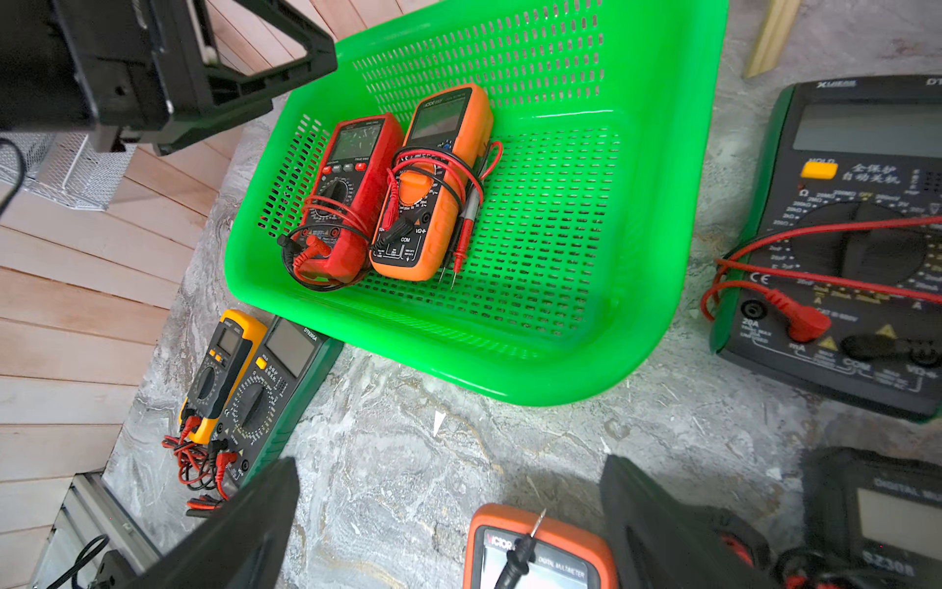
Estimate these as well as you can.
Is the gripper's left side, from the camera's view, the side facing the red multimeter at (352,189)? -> yes
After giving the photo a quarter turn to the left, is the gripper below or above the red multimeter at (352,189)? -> above
